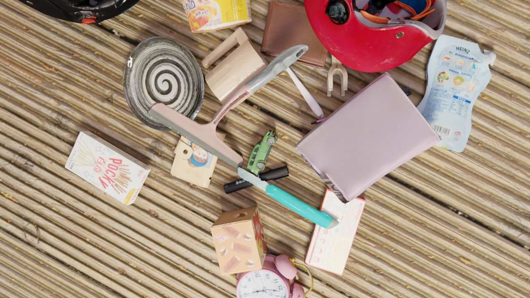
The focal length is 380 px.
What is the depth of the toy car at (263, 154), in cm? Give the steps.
Endpoints: (271, 130), (252, 173)
Real size ≈ 8.9 cm
Size in the image = √((271 − 252)² + (173 − 130)²) = 47 px
Distance from the camera = focal length × real size / size in the image = 380 × 8.9 / 47 = 72.0 cm
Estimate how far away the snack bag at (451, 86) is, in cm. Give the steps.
Endpoints: (476, 43), (437, 146)
Real size ≈ 19.4 cm
Size in the image = √((476 − 437)² + (146 − 43)²) = 110 px
Distance from the camera = focal length × real size / size in the image = 380 × 19.4 / 110 = 67.0 cm
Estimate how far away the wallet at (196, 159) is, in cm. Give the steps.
Endpoints: (174, 151), (215, 167)
Real size ≈ 8.7 cm
Size in the image = √((215 − 174)² + (167 − 151)²) = 44 px
Distance from the camera = focal length × real size / size in the image = 380 × 8.7 / 44 = 75.1 cm
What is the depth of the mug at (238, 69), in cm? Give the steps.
Endpoints: (207, 84), (253, 46)
Real size ≈ 11.1 cm
Size in the image = √((253 − 207)² + (84 − 46)²) = 60 px
Distance from the camera = focal length × real size / size in the image = 380 × 11.1 / 60 = 70.3 cm
